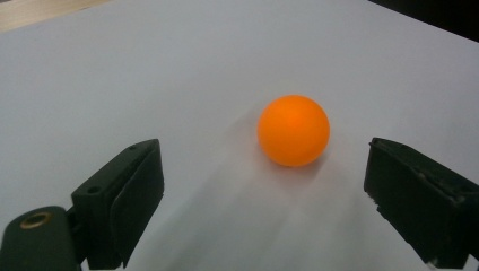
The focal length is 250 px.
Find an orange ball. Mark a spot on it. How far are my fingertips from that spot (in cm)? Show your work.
Where the fingertips would meet: at (260, 151), depth ≈ 11.4 cm
Orange ball: at (294, 130), depth ≈ 12.1 cm
Ahead = object depth - fingertip depth = 12.1 - 11.4 = 0.7 cm
Right of the fingertips ≈ 1.7 cm
Down from the fingertips ≈ -1.0 cm
Total distance = √(ahead² + right² + down²) = √(0.7² + 1.7² + (-1.0)²) = 2.1 cm
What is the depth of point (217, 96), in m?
0.17
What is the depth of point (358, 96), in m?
0.19
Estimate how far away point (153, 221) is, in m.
0.12
